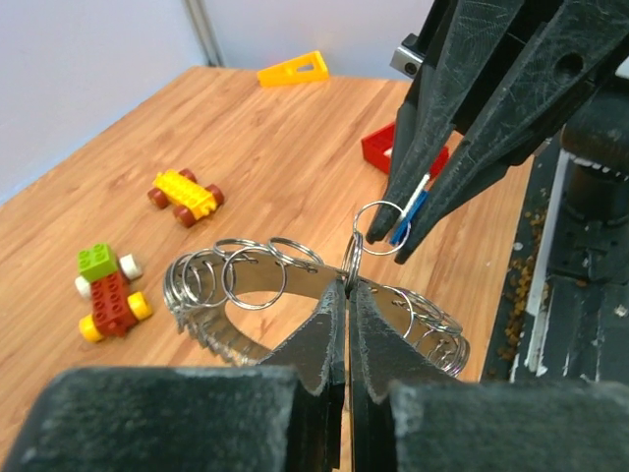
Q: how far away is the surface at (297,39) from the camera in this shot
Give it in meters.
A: About 0.829 m from the camera.
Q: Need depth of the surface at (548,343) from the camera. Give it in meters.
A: The camera is 0.344 m from the surface at (548,343).
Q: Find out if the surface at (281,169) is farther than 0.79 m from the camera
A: No
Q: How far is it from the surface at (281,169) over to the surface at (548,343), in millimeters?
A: Roughly 395 mm.
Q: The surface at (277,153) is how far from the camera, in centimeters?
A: 62.6 cm, roughly.
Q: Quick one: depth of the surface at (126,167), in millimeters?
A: That's 676 mm.
